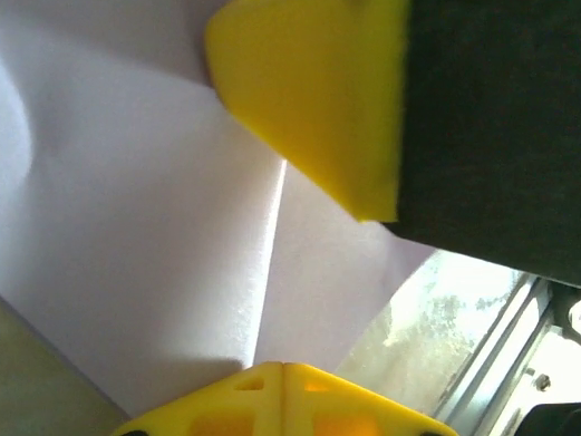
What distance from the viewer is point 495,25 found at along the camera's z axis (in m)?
0.04

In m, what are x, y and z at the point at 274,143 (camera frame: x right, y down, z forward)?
(-0.003, -0.012, 0.071)

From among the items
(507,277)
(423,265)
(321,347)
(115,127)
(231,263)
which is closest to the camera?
(115,127)

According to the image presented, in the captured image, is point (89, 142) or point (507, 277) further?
point (507, 277)

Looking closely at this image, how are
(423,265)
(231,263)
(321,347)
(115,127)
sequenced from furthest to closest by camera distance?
1. (423,265)
2. (321,347)
3. (231,263)
4. (115,127)

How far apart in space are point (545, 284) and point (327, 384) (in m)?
0.20

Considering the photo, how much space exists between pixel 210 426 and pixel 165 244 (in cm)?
3.2

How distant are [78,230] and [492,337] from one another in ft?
0.60

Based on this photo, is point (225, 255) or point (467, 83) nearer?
point (467, 83)

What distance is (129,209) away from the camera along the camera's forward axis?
0.07 meters

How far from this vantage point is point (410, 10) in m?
0.04

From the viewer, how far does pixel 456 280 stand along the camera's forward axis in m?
0.16

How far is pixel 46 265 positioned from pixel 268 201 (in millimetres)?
44

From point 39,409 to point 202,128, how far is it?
0.05 meters

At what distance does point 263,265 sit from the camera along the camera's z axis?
95 mm

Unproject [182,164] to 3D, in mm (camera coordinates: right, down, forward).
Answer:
(-19, -9, 78)

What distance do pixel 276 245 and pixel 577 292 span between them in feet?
0.74

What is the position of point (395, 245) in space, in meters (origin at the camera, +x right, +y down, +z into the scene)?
(0.030, 0.008, 0.128)

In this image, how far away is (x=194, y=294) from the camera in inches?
3.32

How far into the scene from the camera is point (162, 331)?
0.08 meters

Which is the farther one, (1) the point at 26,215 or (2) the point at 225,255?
(2) the point at 225,255

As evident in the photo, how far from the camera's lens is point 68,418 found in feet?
0.24

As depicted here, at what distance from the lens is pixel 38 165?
0.204 ft
